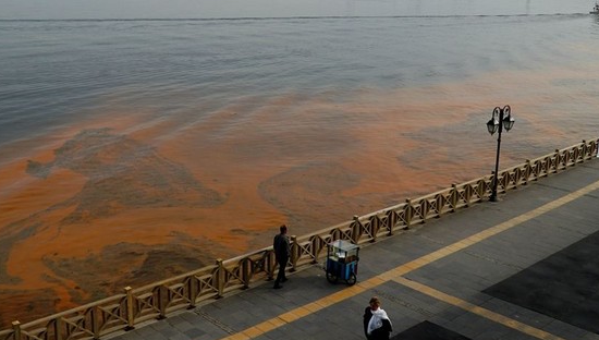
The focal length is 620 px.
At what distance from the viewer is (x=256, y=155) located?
119 feet

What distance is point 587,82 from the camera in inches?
2659

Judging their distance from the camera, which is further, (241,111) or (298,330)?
(241,111)

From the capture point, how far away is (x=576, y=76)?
234 ft

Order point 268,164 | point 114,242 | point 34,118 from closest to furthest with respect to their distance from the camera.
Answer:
point 114,242 → point 268,164 → point 34,118

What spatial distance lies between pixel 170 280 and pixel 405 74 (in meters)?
60.1

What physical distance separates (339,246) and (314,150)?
2241cm

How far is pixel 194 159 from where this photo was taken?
3505 centimetres

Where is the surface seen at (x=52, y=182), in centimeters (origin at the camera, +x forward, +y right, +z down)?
(3035, -1241, 64)

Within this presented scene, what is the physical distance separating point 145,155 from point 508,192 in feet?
66.5

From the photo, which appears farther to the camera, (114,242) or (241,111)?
(241,111)

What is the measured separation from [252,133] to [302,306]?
27.9m

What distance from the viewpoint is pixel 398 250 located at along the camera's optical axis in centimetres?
1845

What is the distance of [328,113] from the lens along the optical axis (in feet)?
161

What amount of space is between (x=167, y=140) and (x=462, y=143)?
18998mm

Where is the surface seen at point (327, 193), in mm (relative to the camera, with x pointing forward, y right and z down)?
(30047, 1320, 1120)

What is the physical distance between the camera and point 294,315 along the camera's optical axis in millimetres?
14237

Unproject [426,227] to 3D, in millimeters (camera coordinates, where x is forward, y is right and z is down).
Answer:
(20477, 4094, 1842)

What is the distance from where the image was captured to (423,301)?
1525cm

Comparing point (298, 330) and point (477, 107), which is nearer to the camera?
point (298, 330)

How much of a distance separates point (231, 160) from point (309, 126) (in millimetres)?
10646

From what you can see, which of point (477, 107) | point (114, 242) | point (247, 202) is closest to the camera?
point (114, 242)

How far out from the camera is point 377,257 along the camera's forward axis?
58.5ft
